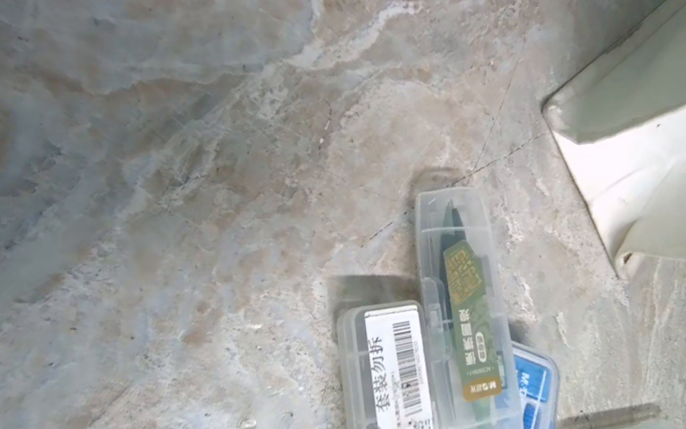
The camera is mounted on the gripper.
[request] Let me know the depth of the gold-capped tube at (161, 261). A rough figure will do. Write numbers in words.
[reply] Gold-capped tube not visible
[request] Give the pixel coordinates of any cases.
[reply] (401, 407)
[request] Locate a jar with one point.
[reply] Not in frame
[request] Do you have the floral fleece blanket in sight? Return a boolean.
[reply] False
